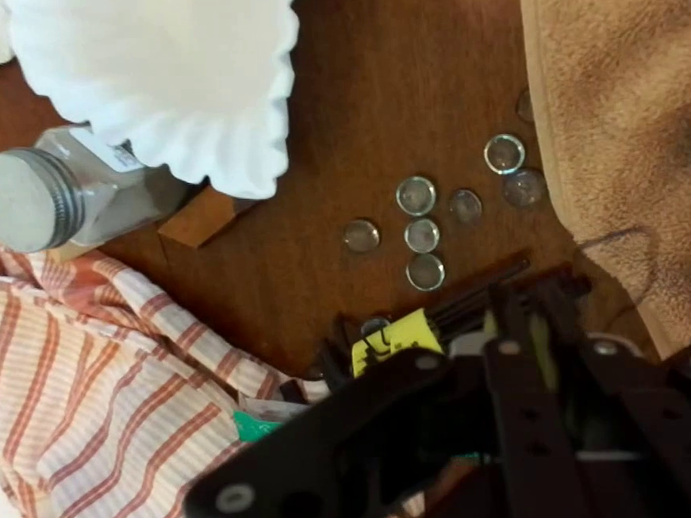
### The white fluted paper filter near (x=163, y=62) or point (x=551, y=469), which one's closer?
Point (x=551, y=469).

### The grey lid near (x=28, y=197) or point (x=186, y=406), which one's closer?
The grey lid near (x=28, y=197).

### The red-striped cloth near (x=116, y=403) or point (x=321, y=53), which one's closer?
Point (x=321, y=53).

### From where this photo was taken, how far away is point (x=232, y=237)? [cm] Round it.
36 cm.

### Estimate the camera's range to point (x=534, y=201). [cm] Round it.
28 cm.

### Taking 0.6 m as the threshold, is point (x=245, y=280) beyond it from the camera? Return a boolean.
False

